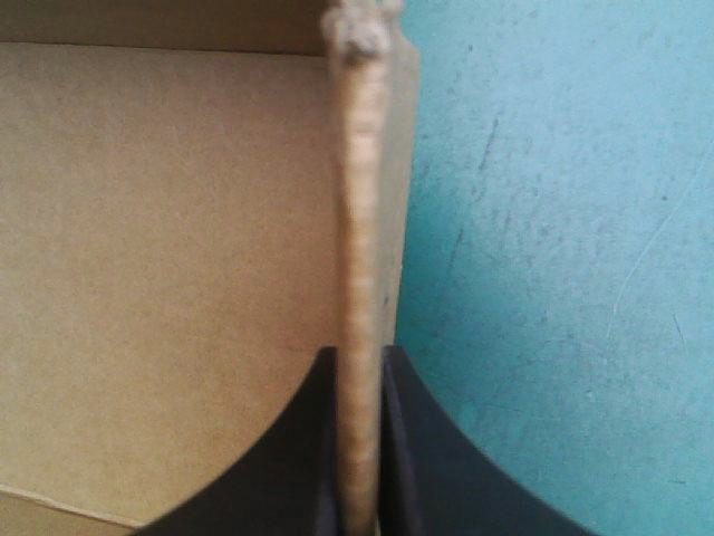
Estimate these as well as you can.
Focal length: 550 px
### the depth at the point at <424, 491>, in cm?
6.9 cm

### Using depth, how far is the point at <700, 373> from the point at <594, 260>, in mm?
63 mm

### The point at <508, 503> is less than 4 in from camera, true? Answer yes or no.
Yes

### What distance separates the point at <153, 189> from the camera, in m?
0.170 m

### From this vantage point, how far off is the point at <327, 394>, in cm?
9.6 cm

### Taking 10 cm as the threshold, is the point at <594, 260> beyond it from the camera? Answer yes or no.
Yes

